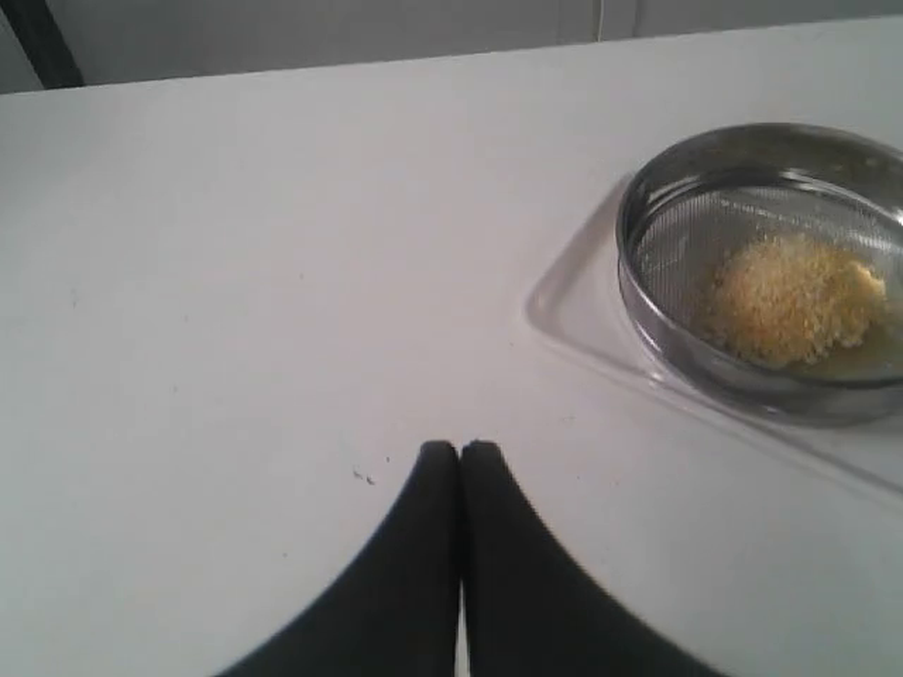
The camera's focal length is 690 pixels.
Horizontal direction the grains at pixel 793,296 must be moved in the image to align with the gripper: left.
In order to be centred horizontally, the sieve at pixel 663,212 would have to be shifted to the left.
To reach the grains at pixel 793,296, the tray at pixel 572,302 would have to move horizontally in the image, toward the right.
